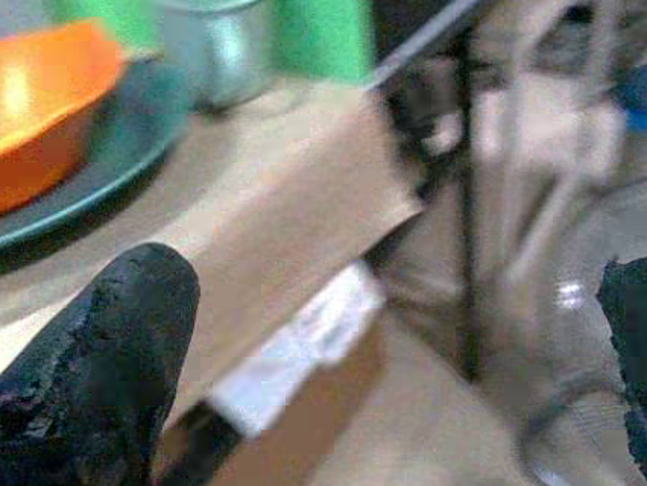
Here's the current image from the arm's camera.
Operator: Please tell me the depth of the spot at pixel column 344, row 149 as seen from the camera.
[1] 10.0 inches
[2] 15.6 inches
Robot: [2] 15.6 inches
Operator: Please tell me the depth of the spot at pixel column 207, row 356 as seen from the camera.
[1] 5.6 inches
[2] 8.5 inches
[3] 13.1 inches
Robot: [3] 13.1 inches
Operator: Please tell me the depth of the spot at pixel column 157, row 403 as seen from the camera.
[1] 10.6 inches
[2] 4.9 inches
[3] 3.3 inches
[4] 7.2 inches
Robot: [3] 3.3 inches
